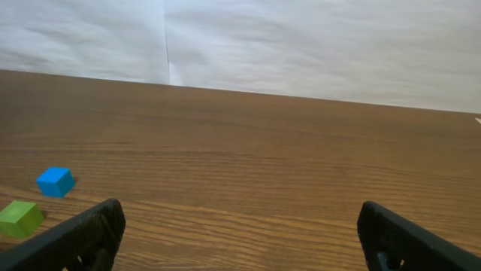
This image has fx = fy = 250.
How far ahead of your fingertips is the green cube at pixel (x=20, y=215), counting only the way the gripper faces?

about 10.9 cm

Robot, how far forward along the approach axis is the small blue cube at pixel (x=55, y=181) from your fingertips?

about 16.1 cm

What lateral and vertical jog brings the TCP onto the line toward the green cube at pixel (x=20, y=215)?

23.1 cm to the left / 11.9 cm down

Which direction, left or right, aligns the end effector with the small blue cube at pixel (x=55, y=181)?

left

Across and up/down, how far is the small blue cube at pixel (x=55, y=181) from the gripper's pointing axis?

22.8 cm to the left / 11.5 cm down

